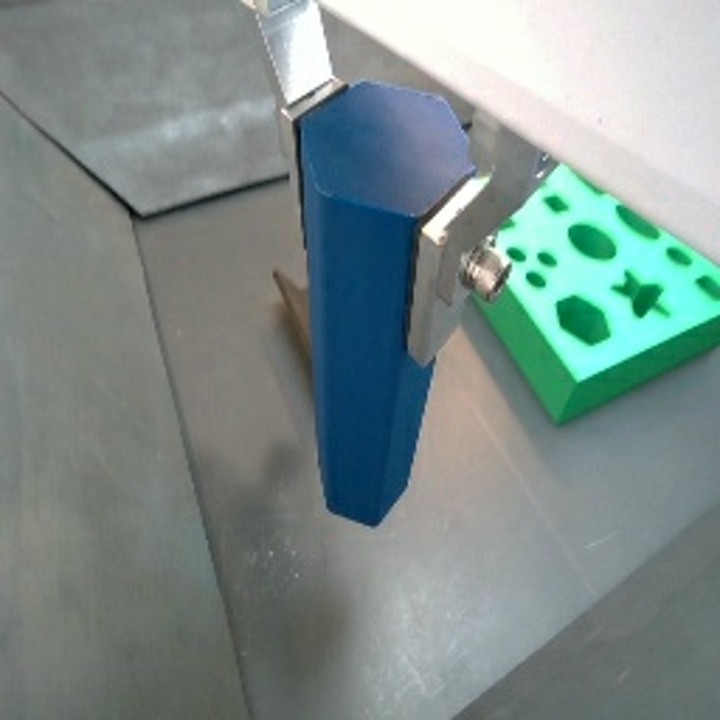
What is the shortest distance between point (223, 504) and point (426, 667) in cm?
17.8

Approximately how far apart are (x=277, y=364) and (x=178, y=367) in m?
0.094

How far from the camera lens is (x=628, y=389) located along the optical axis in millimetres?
430

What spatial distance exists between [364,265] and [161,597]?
0.234 metres

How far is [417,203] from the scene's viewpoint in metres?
0.110

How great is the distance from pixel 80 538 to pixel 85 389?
0.100m

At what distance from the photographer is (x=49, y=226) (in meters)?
0.406

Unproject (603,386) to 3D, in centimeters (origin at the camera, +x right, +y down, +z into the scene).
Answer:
(22.9, 1.8, 39.7)

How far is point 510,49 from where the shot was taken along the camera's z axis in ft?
0.227

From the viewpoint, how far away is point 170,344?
17.18 inches

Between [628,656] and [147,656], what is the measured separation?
0.287 m

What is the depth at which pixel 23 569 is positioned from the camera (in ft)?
0.746

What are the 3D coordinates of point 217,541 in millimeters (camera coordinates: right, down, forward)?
(-103, 105, 337)

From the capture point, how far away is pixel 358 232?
11.5 cm

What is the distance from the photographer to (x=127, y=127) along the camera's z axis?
52.7cm

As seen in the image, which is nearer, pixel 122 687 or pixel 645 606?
pixel 122 687

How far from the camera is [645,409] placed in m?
0.419

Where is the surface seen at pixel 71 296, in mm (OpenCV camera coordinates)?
(-240, -41, 373)

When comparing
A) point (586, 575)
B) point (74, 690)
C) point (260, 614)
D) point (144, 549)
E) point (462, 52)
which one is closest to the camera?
point (462, 52)

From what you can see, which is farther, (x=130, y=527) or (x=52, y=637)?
(x=130, y=527)

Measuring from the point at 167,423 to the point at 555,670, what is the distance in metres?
0.317

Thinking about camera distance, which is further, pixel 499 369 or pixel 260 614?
pixel 499 369

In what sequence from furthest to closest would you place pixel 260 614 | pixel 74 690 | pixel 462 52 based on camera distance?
pixel 260 614
pixel 74 690
pixel 462 52
